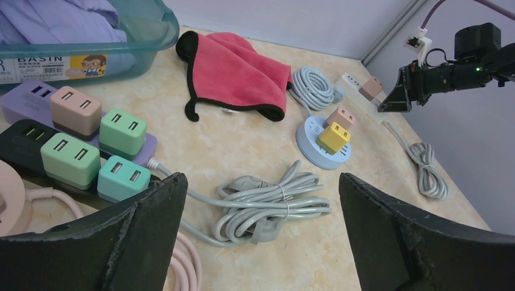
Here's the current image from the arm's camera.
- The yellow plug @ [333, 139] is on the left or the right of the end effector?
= right
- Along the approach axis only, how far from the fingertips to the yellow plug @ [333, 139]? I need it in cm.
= 21.4
